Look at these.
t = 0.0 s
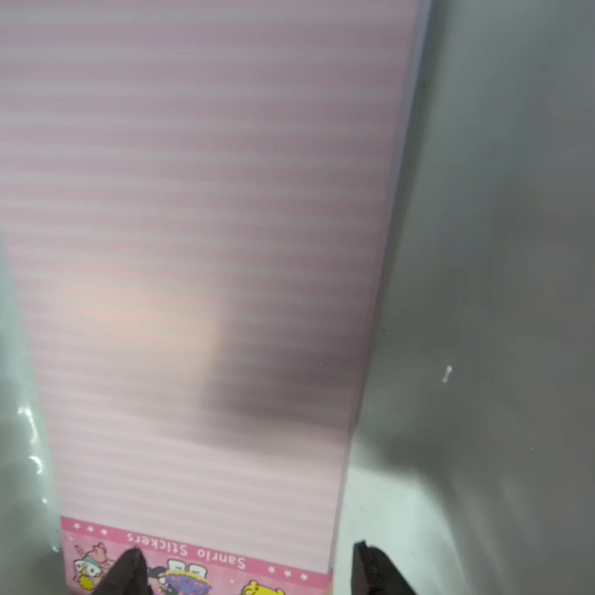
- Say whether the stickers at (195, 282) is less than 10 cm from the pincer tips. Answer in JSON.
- {"value": true}
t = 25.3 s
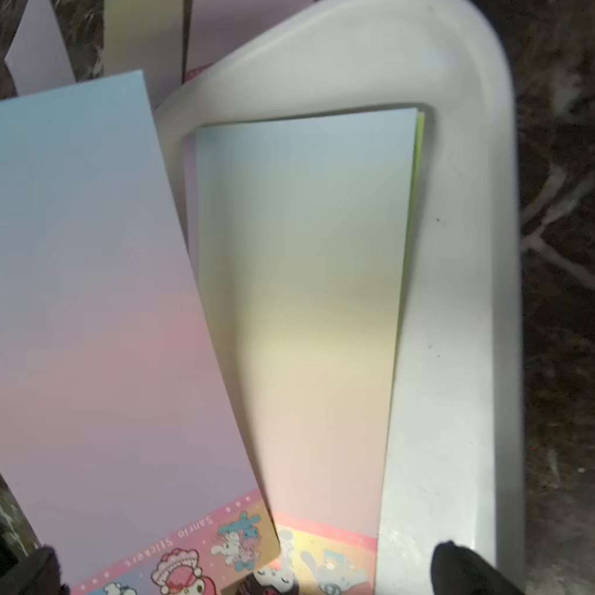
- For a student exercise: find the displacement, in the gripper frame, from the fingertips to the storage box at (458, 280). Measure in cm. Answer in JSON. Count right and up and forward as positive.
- {"right_cm": 8.3, "up_cm": 3.6, "forward_cm": 8.9}
